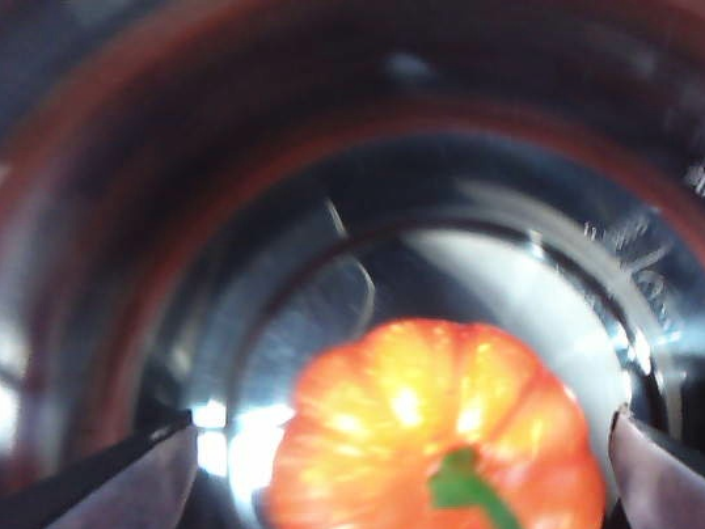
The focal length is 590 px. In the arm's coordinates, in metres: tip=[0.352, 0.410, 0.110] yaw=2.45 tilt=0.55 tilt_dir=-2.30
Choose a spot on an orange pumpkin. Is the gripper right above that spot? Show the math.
Orange pumpkin: pixel (434, 472)
Going straight down, the gripper lands at: (405, 426)
Gap right in the picture: about 0.005 m
Gap up in the picture: about -0.008 m
Picture right, in the arm's axes = (cos(yaw), sin(yaw)) = (cos(2.45), sin(2.45)) = (-0.770, 0.638)
Picture up, in the arm's axes = (-sin(yaw), cos(yaw)) = (-0.638, -0.770)
Move = gap right * picture right + gap up * picture up = 0.005 * (-0.770, 0.638) + (-0.008) * (-0.638, -0.770) = (0.001, 0.009) m
New position = tip + move = (0.352, 0.410) + (0.001, 0.009) = (0.353, 0.419) m
Length of the move = sqrt(0.001^2 + 0.009^2) = 0.009 m
Lined up (within 0.02 m)? 0.009 < 0.02, so yes
